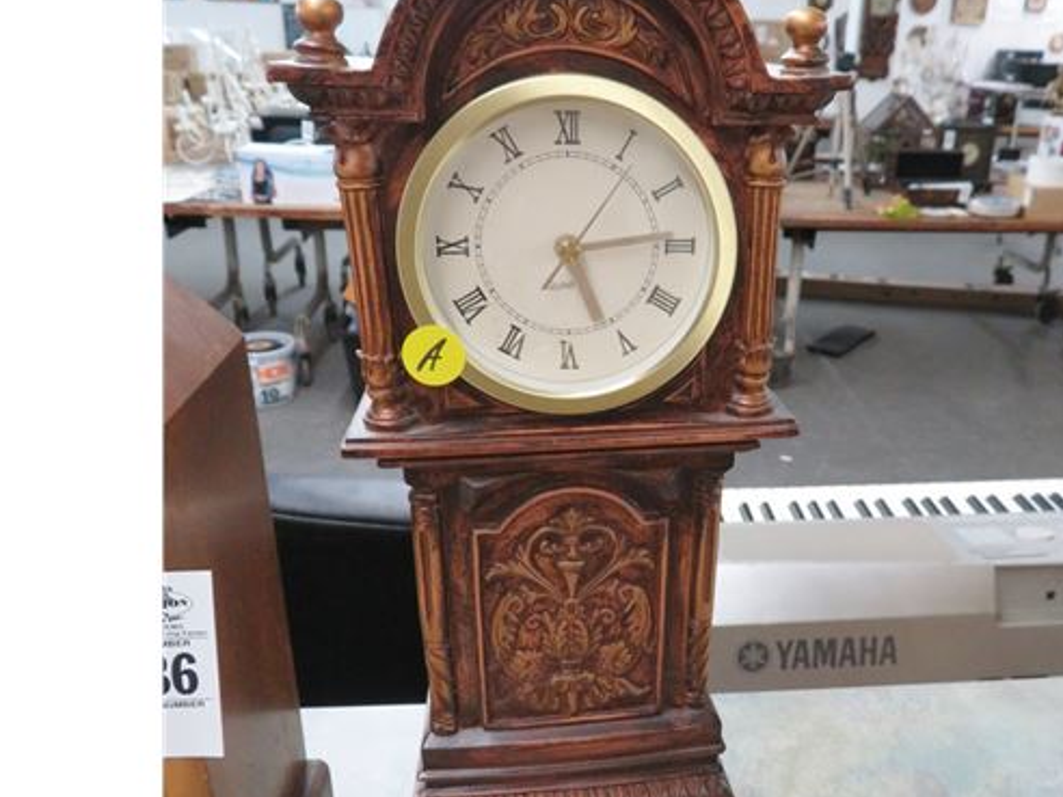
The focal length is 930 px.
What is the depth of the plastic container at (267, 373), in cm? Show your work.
Edges: (268, 329), (281, 403)
Physical span ≈ 29.0 cm
Span in the image = √((281 − 268)² + (403 − 329)²) = 75 px
Depth = focal length × physical span ÷ span in the image = 930 × 29.0 ÷ 75 = 359.6 cm
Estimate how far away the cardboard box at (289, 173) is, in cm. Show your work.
Edges: (234, 173), (334, 173)
Physical span ≈ 37.0 cm
Span in the image = 334 − 234 = 100 px
Depth = focal length × physical span ÷ span in the image = 930 × 37.0 ÷ 100 = 344.1 cm
